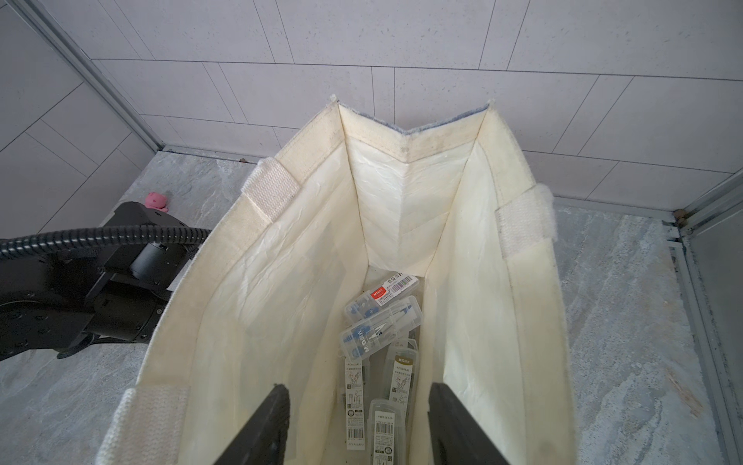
Operator: Guess how far the canvas bag @ [427, 202] is from the lens.
Robot: approximately 27.7 cm
Operator: Tell me if the canvas bag @ [427, 202] is further right than the fingers.
Robot: yes
Operator: What's the end-effector-frame vertical offset between the gripper's line and the canvas bag @ [427, 202]?
Robot: up: 0.3 cm
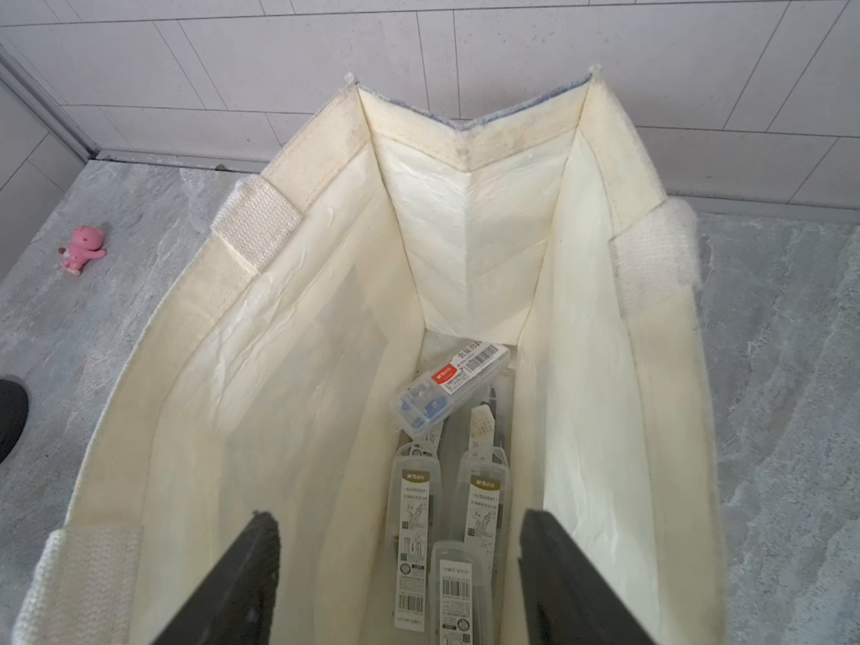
Operator: Guess how far the canvas bag @ [508, 229] is from the lens.
Robot: approximately 29.1 cm
Operator: Tell me if the canvas bag @ [508, 229] is further right than the fingers.
Robot: yes
